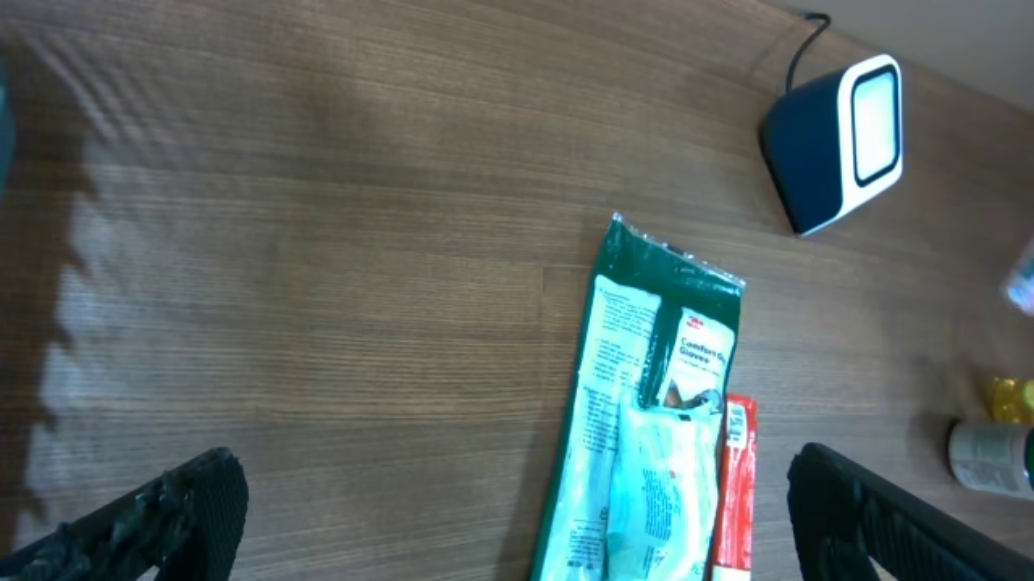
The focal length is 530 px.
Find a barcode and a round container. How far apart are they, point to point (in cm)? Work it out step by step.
Barcode: pixel (737, 413), depth ≈ 39.4 cm
Round container: pixel (989, 446), depth ≈ 48.0 cm
Difference across the image ≈ 27.5 cm
Depth difference = 48.0 − 39.4 = 8.6 cm
Total distance = √(difference across the image² + depth difference²) = √(27.5² + 8.6²) = 28.8 cm
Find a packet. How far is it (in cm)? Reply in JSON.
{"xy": [663, 304], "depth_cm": 37.0}
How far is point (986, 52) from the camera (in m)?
0.573
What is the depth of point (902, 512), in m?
0.069
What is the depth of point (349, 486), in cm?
28.4
